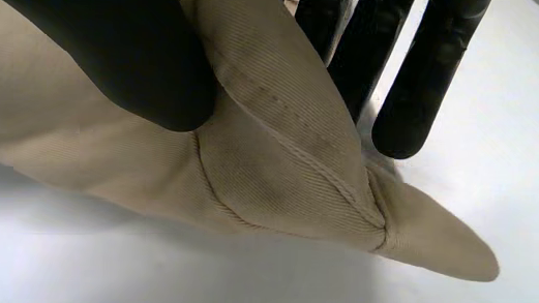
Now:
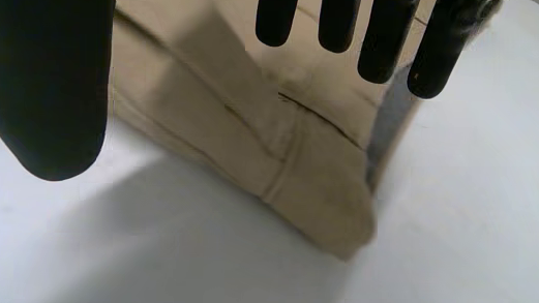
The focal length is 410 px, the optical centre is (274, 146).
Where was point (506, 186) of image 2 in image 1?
[518, 267]
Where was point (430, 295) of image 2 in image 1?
out of view
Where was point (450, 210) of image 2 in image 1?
[448, 278]
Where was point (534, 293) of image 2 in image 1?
out of view
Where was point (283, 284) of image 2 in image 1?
out of view
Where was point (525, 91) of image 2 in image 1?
out of view
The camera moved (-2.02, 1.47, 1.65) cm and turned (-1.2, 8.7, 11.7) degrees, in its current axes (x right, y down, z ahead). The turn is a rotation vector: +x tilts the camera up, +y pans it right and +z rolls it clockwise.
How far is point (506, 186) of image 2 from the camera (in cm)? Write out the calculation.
Match in image 1: (518, 267)
Lens distortion: small
With the camera's turn undone = (518, 267) rotated by (1.2, -8.7, -11.7) degrees = (456, 207)
Parallax in x = 456 − 506 = -50 px
Pixels from centre = 456 − 274 = 182 px
Depth = (focal length × move right − pixels from centre × move ahead) / parallax = (410 × (-2.02) − 182 × 1.65) / (-50) = (-828.2 − 300.3) / (-50) = -1128.5 / (-50) = 22.6 cm
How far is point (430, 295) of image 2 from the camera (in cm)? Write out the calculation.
Match in image 1: out of view, so can't triangulate
Depth ≈ 16.4 cm
